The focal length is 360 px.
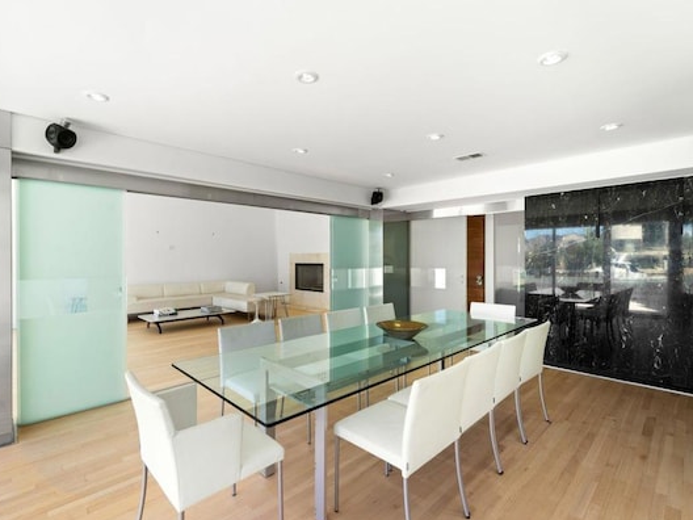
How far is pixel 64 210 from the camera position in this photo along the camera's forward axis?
2.91m

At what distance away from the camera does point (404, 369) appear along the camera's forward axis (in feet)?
7.27

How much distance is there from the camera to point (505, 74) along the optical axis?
2040 millimetres

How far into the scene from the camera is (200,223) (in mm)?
8711

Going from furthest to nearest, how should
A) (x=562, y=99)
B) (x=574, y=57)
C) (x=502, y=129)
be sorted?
1. (x=502, y=129)
2. (x=562, y=99)
3. (x=574, y=57)

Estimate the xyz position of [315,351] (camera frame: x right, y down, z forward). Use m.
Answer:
(-0.22, 0.64, 2.56)

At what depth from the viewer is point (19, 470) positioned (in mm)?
2207

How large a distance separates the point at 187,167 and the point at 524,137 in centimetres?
304

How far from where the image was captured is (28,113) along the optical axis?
99.7 inches

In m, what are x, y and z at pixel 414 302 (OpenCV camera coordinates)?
(1.14, 0.73, 6.22)

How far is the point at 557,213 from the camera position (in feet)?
13.9

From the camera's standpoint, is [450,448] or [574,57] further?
[450,448]

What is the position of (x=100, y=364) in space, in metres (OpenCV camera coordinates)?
(-2.17, 0.92, 3.15)

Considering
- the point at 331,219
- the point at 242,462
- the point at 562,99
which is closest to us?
the point at 242,462

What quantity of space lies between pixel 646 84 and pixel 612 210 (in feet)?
6.72

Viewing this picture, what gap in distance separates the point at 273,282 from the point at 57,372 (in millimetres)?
7353

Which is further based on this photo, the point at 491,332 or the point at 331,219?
the point at 331,219

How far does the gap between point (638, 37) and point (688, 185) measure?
2561 mm

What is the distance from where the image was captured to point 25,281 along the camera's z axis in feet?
8.98

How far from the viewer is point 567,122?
109 inches

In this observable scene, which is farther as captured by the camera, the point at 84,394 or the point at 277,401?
the point at 84,394

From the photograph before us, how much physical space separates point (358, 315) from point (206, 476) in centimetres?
235

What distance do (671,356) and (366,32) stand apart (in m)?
4.08
